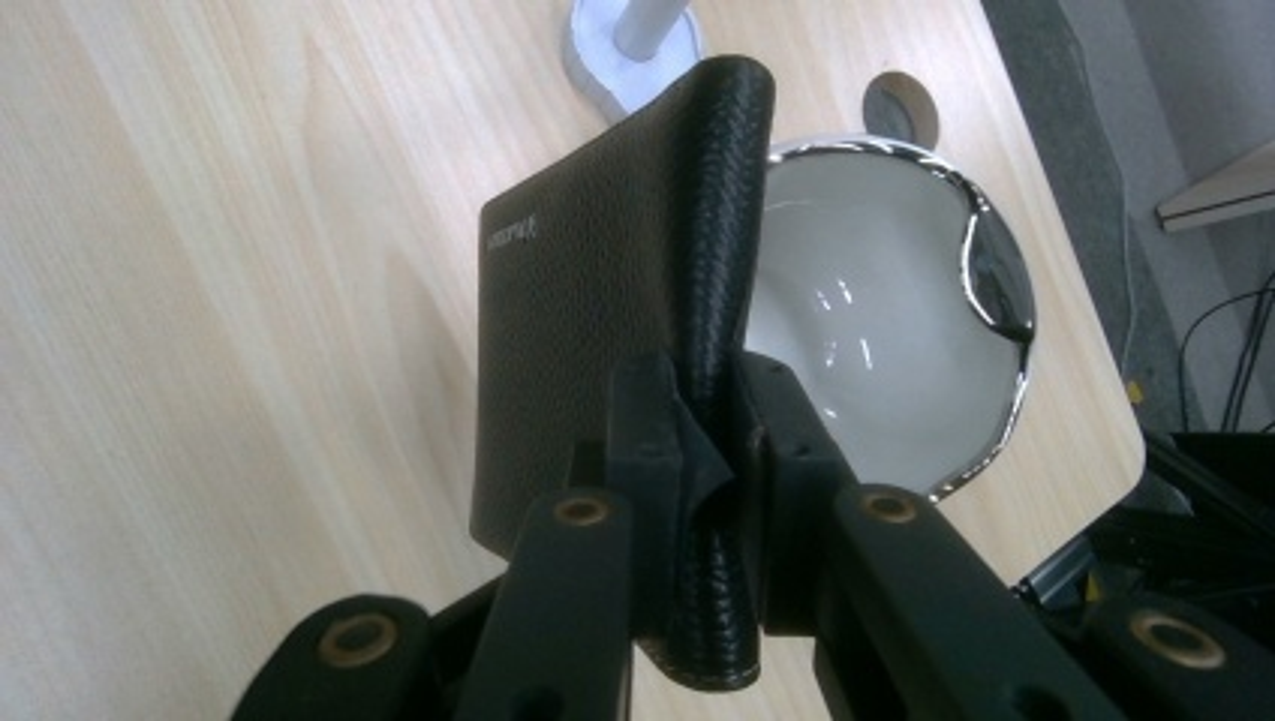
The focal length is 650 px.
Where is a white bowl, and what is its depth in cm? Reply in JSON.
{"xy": [888, 328], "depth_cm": 24.8}
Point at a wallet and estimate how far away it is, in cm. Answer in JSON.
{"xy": [602, 301], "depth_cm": 13.4}
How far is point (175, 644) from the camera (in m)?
0.22
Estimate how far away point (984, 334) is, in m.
0.21
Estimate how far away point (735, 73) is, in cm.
10.2
